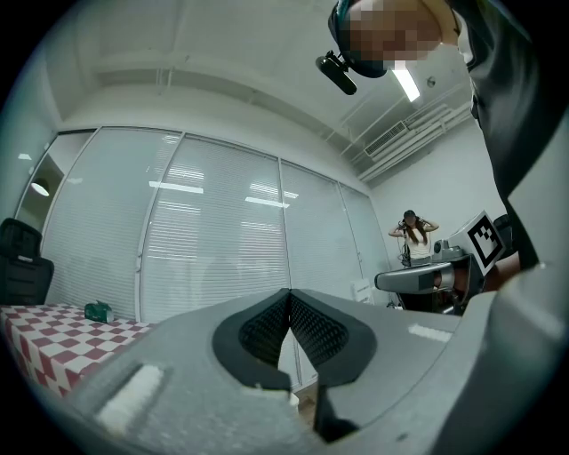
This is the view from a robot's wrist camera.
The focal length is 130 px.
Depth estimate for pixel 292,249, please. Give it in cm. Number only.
120.6
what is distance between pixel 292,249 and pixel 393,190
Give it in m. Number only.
2.637
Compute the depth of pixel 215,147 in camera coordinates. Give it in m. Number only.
1.195
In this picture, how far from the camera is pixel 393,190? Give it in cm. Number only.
233.2
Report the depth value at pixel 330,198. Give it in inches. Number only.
72.0
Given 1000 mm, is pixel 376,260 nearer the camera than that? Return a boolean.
False
